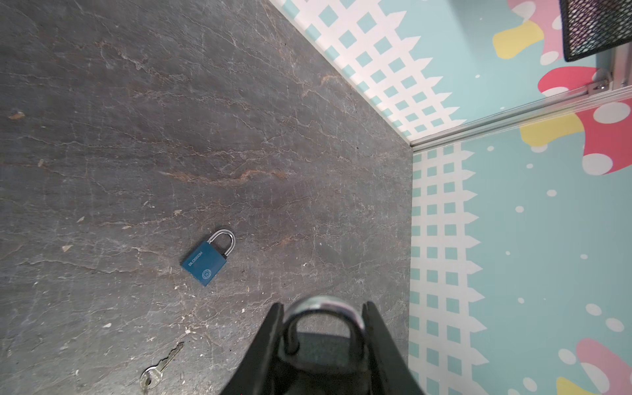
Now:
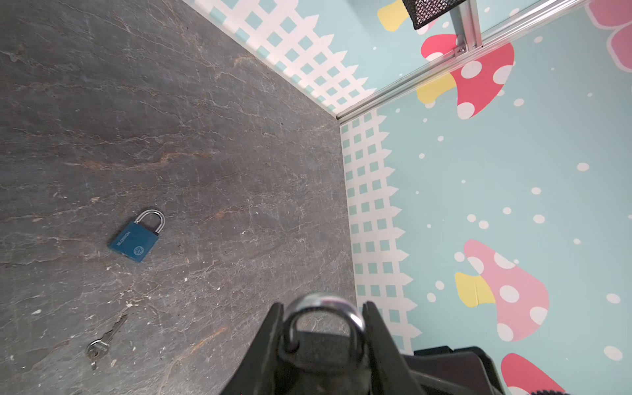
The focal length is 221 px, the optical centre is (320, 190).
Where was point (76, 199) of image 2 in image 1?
[162, 210]
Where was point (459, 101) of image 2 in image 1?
[587, 150]
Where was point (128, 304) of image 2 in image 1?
[187, 330]
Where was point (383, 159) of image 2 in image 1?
[463, 202]
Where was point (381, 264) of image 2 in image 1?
[444, 326]
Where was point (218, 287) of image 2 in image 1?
hidden
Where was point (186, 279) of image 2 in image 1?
[243, 311]
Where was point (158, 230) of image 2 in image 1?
[227, 253]
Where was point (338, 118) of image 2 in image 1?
[412, 145]
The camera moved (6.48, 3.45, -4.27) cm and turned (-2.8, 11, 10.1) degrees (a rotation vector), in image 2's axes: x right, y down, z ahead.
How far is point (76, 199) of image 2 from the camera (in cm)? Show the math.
In image 1: (162, 210)
Lens distortion: small
With the camera's turn undone = (162, 210) rotated by (2.8, -11, -10.1) degrees = (95, 238)
Parallax in y = 238 - 199 = 39 px
Pixels from centre = 238 - 190 = 48 px
Depth = (focal length · move down - pixels from centre · move ahead) / parallax = (221 · 3.45 - 48 · (-4.27)) / 39 = (762.45 - (-204.96)) / 39 = 967.41 / 39 = 24.8 cm
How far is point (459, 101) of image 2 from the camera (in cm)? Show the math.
In image 1: (587, 150)
Lens distortion: small
With the camera's turn undone = (587, 150) rotated by (2.8, -11, -10.1) degrees = (495, 111)
Parallax in x = 495 - 459 = 36 px
Pixels from centre = 495 - 320 = 175 px
Depth = (focal length · move right - pixels from centre · move ahead) / parallax = (221 · 6.48 - 175 · (-4.27)) / 36 = (1432.08 - (-747.25)) / 36 = 2179.33 / 36 = 60.5 cm
